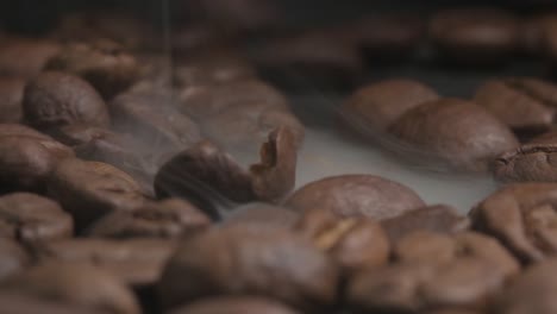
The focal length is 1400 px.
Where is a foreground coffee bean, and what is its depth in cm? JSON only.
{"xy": [113, 257], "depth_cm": 10.2}
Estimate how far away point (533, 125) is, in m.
0.147
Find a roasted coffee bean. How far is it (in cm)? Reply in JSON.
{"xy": [229, 176], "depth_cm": 11.5}
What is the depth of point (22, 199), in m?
0.115
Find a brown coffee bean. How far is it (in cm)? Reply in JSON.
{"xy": [357, 196], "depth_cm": 11.7}
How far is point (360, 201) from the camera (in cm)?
11.6
